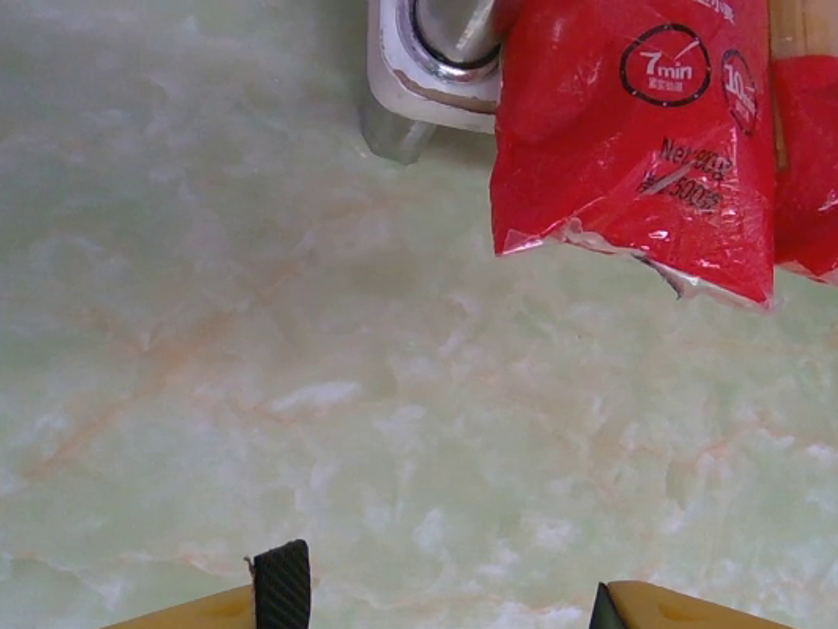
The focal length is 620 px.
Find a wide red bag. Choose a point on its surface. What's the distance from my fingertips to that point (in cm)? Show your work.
Where the fingertips would meet: at (452, 571), depth ≈ 9.5 cm
Wide red bag: at (637, 134), depth ≈ 14.0 cm
Ahead = object depth - fingertip depth = 14.0 - 9.5 = 4.5 cm
Right of the fingertips ≈ 4.2 cm
Down from the fingertips ≈ -8.5 cm
Straight-line distance = √(ahead² + right² + down²) = √(4.5² + 4.2² + (-8.5)²) = 10.5 cm
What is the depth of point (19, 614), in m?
0.177
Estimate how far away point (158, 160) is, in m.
0.200
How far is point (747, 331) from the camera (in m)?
0.280
